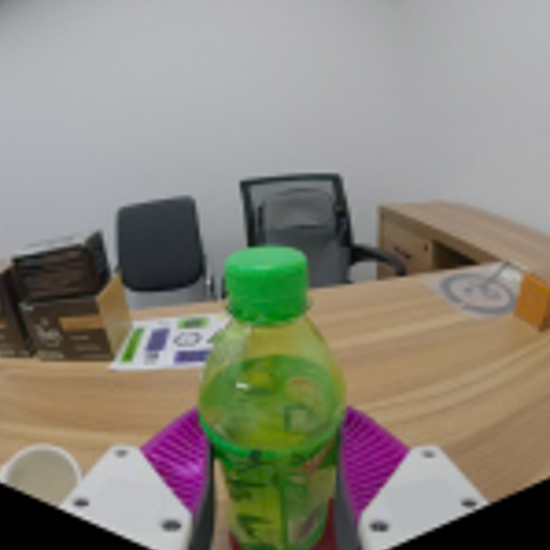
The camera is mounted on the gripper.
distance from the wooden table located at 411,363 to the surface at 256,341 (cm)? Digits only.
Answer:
31.6
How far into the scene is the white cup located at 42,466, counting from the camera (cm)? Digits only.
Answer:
15.2
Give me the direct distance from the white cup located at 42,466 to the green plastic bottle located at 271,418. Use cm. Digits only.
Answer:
20.1
